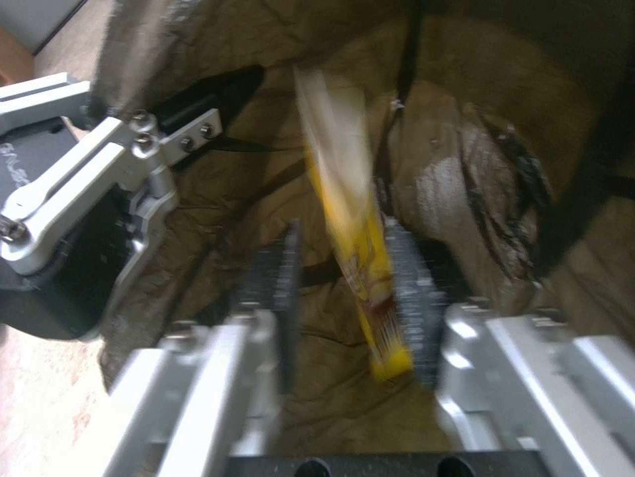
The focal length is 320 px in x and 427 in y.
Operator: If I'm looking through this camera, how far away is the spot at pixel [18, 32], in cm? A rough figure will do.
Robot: 137 cm
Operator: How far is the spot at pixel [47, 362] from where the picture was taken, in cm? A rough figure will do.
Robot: 79 cm
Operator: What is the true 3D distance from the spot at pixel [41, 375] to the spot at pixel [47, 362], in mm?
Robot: 27 mm
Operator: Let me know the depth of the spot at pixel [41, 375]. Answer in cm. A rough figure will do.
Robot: 78 cm
